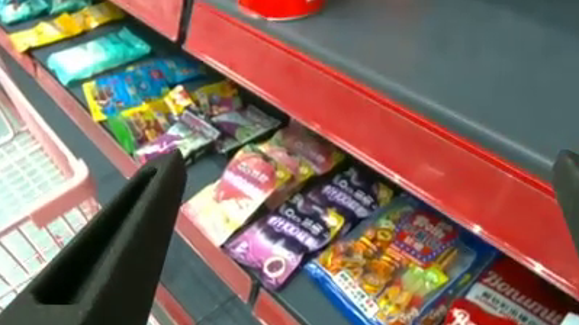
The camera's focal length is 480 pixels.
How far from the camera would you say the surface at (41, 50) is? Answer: 122cm.
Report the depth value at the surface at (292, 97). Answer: 31cm.
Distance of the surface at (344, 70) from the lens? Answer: 28cm.
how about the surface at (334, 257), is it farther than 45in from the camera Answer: No.
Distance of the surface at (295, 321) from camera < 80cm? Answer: Yes.
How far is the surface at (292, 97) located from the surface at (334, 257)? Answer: 38cm.
